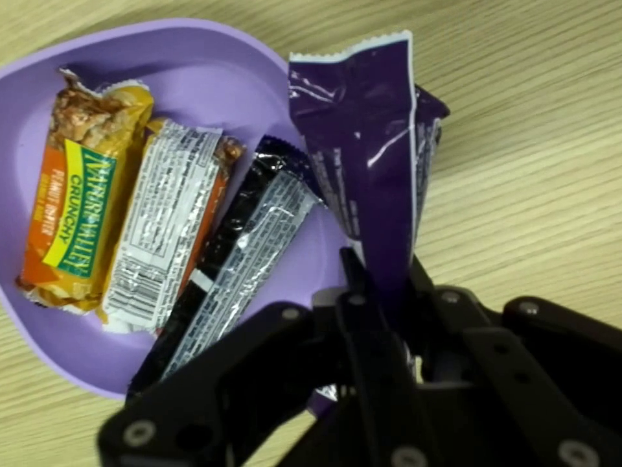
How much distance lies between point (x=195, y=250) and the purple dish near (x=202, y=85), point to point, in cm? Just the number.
8.1
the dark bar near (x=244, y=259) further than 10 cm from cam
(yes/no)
Yes
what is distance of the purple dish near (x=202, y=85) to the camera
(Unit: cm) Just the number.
23.0
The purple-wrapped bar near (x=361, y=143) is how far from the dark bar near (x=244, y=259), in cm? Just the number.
12.1
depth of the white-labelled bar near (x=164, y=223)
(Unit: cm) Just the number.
22.4
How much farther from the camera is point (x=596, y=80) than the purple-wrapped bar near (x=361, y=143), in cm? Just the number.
10.2
